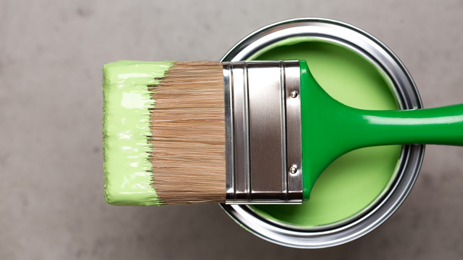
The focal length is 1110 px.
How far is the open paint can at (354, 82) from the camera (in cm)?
55.5
